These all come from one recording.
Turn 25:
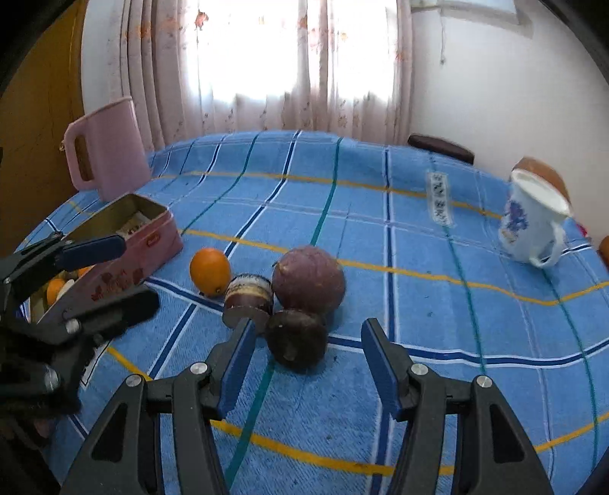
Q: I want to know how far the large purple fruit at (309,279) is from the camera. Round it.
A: The depth is 0.14 meters.
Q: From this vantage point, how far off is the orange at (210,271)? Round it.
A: Its depth is about 0.17 meters.
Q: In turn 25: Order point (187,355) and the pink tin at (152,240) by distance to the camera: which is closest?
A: Point (187,355) is nearer.
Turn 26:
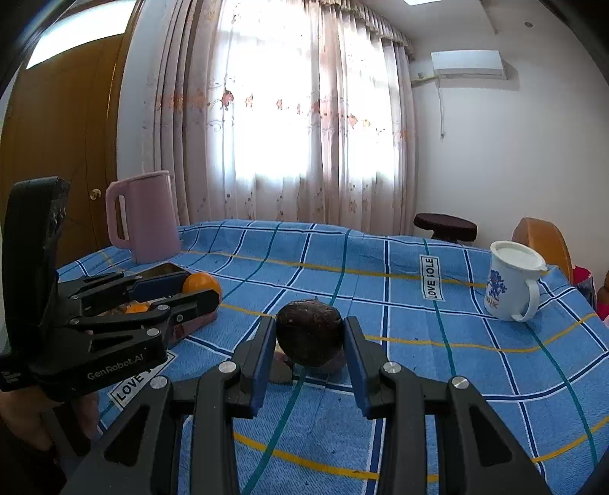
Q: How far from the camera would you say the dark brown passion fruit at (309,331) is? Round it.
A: 0.11 meters or so.
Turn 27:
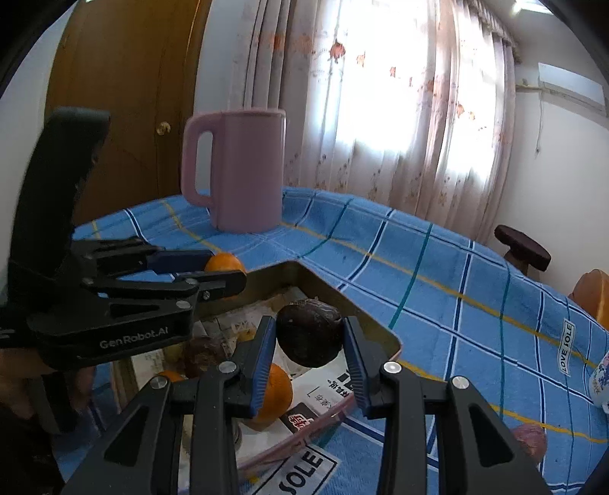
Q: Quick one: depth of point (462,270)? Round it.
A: Its depth is about 0.30 meters.
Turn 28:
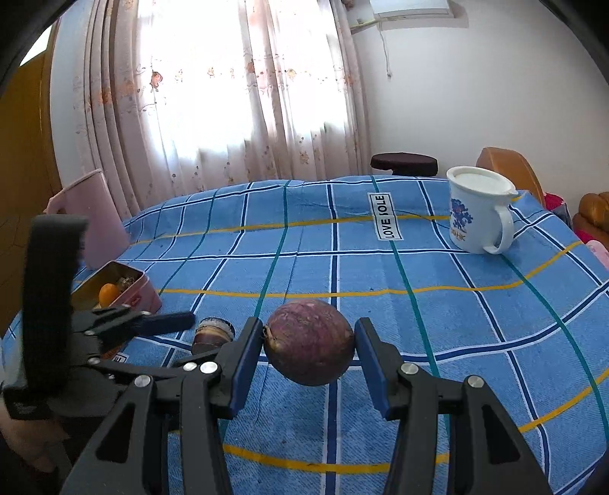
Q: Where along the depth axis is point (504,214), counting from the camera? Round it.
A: 0.19 meters, roughly.
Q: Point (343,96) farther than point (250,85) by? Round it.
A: 0.66 meters, approximately.
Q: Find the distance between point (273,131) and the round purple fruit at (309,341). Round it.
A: ~1.53 meters
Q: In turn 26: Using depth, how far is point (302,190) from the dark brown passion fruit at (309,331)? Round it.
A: It comes to 1.47 meters.
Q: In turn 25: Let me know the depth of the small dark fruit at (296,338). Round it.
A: The depth is 0.12 meters.
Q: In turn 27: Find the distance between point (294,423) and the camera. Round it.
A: It's 0.14 meters away.
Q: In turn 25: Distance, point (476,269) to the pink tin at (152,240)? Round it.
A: Estimated: 0.33 meters.
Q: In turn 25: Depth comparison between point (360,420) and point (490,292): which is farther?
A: Point (490,292) is the more distant one.
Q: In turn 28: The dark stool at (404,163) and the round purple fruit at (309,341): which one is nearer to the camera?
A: That's the round purple fruit.
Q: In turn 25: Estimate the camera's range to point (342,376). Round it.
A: About 0.13 meters from the camera.
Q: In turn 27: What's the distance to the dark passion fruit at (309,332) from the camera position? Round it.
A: 0.11 meters.
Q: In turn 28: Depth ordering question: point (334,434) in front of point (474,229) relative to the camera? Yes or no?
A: Yes.
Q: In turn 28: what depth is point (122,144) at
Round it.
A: It's 0.73 meters away.
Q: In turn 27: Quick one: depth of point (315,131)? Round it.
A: Somewhere near 0.92 meters.
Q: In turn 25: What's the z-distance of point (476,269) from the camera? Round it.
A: Its depth is about 0.20 meters.
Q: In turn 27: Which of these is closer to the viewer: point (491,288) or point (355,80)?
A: Point (491,288) is the nearer one.
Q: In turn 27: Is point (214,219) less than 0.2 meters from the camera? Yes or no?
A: No.
